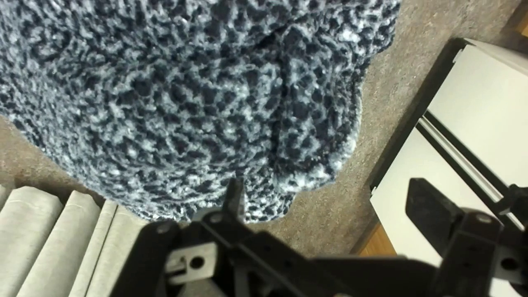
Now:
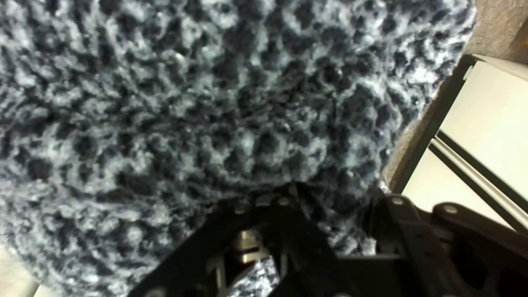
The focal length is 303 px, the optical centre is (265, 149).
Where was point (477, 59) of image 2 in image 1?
[466, 43]
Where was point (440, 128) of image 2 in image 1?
[428, 109]
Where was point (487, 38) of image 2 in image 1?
[480, 23]
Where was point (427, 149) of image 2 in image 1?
[414, 128]
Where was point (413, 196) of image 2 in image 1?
[398, 172]
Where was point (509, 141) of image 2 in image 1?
[487, 121]
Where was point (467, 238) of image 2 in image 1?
on the gripper
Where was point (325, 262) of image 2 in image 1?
on the gripper
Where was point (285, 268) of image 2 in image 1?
on the gripper
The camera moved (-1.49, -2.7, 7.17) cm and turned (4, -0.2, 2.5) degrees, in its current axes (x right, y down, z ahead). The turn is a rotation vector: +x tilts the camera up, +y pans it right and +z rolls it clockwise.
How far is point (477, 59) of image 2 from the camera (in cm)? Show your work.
Match in image 1: (466, 43)
Lens distortion: small
With the camera's turn undone = (466, 43) rotated by (-4, 0.2, -2.5) degrees = (459, 58)
Parallax in x = 459 − 477 = -18 px
Pixels from centre = 459 − 265 = 194 px
Depth = (focal length × move right − pixels from centre × move ahead) ÷ parallax = (303 × (-1.49) − 194 × 7.17) ÷ (-18) = (-451.47 − 1390.98) ÷ (-18) = -1842.45 ÷ (-18) = 102.4 cm
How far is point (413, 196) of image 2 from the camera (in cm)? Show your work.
Match in image 1: (398, 172)
Lens distortion: small
With the camera's turn undone = (398, 172) rotated by (-4, 0.2, -2.5) degrees = (402, 188)
Parallax in x = 402 − 413 = -11 px
Pixels from centre = 402 − 265 = 137 px
Depth = (focal length × move right − pixels from centre × move ahead) ÷ parallax = (303 × (-1.49) − 137 × 7.17) ÷ (-11) = (-451.47 − 982.29) ÷ (-11) = -1433.76 ÷ (-11) = 130.3 cm
